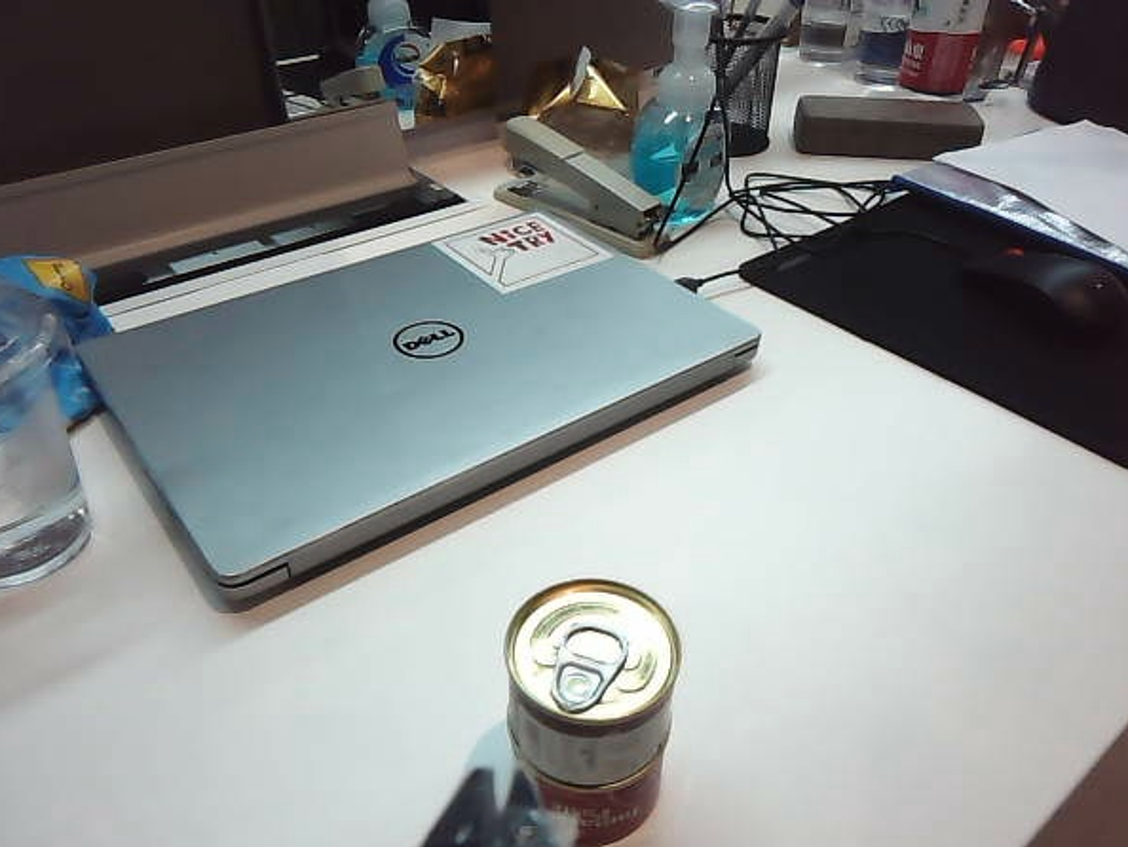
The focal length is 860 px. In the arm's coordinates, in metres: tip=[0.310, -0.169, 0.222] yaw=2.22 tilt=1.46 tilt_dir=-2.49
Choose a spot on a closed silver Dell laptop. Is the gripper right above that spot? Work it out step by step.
Closed silver Dell laptop: pixel (409, 392)
Where the gripper would land: below the image
Gap right in the image ≈ -0.088 m
Gap up in the image ≈ 0.326 m
Image right, in the arm's axes = (cos(yaw), sin(yaw)) = (cos(2.22), sin(2.22)) = (-0.605, 0.797)
Image up, in the arm's axes = (-sin(yaw), cos(yaw)) = (-0.797, -0.605)
Move = gap right × image right + gap up × image up = -0.088 × (-0.605, 0.797) + 0.326 × (-0.797, -0.605) = (-0.207, -0.267) m
Goal = tip + move = (0.310, -0.169) + (-0.207, -0.267) = (0.103, -0.436) m
Distance to move = √((-0.207)² + (-0.267)²) = 0.338 m
Lined up (within 0.02 m)? 0.338 ≥ 0.02, so no
